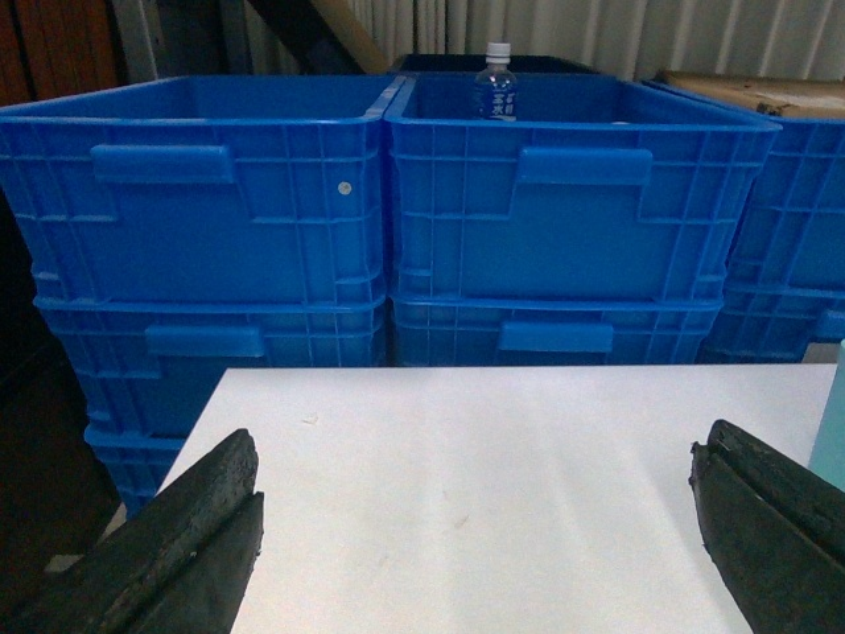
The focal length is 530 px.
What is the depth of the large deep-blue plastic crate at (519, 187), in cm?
45.1
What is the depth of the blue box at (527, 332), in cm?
51.5
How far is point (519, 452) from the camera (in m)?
0.404
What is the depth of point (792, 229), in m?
0.502
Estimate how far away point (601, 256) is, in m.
0.478
